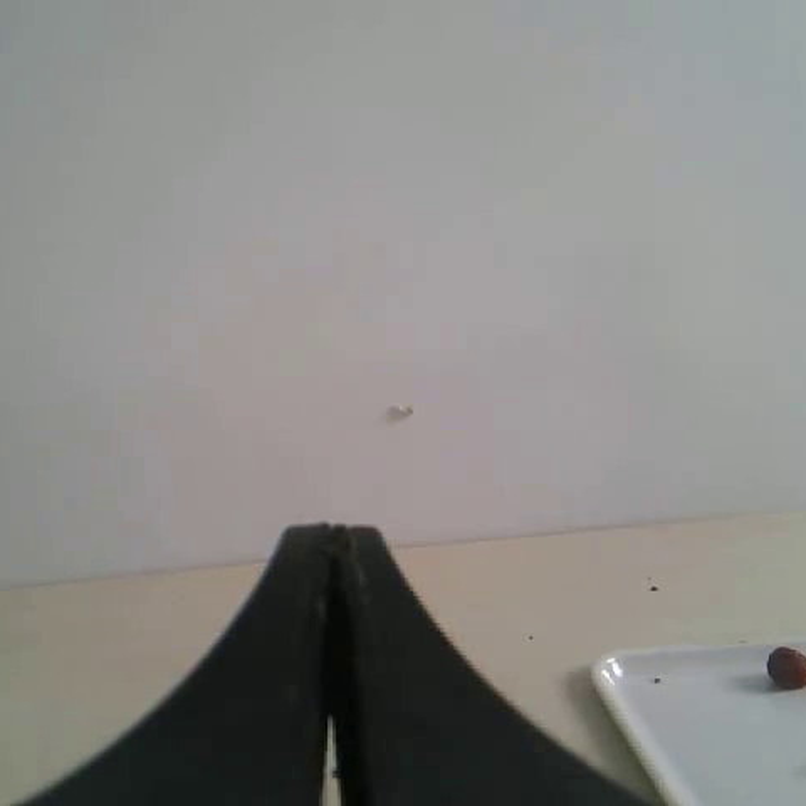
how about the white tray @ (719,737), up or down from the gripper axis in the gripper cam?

Down

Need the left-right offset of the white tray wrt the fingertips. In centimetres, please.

Right by 21 cm

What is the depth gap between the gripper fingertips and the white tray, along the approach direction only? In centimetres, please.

About 26 cm

